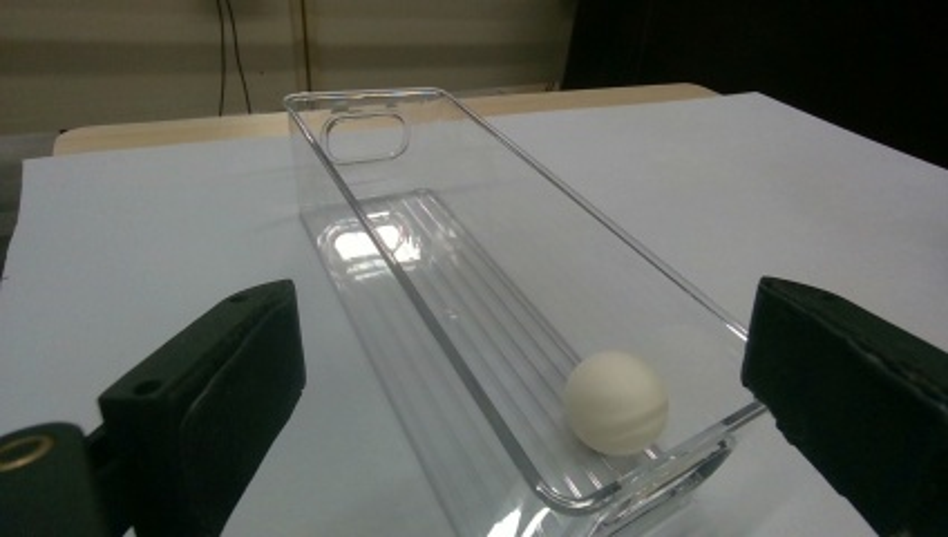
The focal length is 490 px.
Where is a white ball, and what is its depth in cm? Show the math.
Position in the image: (613, 397)
Opposite edges: (580, 437), (650, 368)
Size in pixels = √((650 - 580)² + (437 - 368)²) = 98 px
Actual size ≈ 3.8 cm
Distance = focal length · actual size / size in pixels = 490 · 3.8 / 98 = 19.0 cm
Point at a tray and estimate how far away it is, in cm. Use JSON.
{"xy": [495, 283], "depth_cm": 28.0}
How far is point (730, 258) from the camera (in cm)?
33.7
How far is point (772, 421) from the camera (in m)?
0.228
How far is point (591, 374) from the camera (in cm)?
18.8
